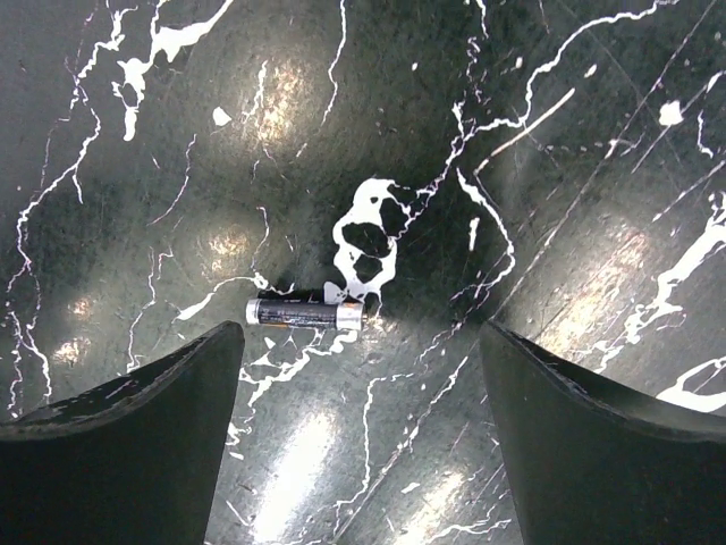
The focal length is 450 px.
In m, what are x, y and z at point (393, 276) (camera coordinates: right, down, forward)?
(0.009, 0.000, 0.156)

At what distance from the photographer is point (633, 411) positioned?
0.248ft

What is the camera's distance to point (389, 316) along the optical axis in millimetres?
162

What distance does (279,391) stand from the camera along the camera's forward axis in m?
0.18

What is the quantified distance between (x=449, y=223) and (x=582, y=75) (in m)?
0.06

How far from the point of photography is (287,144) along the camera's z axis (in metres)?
0.14

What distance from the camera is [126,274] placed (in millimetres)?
170

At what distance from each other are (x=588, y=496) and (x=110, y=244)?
0.560ft

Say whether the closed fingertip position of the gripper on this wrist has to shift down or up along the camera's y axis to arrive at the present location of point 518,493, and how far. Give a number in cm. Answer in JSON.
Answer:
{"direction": "down", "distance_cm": 3.7}

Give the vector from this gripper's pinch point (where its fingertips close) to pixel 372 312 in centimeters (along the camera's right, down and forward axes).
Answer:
(0.4, -0.6, 1.3)

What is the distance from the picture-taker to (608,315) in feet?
0.49

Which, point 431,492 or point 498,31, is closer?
point 498,31

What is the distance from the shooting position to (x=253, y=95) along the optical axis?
14.0 centimetres

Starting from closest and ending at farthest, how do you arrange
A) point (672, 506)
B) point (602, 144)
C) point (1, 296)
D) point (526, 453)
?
1. point (672, 506)
2. point (526, 453)
3. point (602, 144)
4. point (1, 296)

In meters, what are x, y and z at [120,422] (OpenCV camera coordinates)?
(-0.042, 0.025, 0.076)

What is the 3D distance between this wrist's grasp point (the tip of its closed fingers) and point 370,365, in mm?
26

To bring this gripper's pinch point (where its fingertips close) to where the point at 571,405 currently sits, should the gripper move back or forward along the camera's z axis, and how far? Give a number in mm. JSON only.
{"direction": "back", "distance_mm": 64}

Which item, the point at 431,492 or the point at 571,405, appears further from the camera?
the point at 431,492

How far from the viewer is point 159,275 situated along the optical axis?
0.17 meters

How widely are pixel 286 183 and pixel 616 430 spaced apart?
4.64 inches

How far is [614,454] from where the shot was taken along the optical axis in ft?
0.23

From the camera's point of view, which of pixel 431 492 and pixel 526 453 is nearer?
pixel 526 453

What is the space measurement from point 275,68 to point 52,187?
96 mm

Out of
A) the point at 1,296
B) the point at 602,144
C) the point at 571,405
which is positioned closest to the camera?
the point at 571,405

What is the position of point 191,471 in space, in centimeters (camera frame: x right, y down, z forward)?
(-4.2, 4.7, 10.6)

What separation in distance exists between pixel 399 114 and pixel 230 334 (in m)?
0.09

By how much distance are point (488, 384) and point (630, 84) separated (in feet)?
0.32
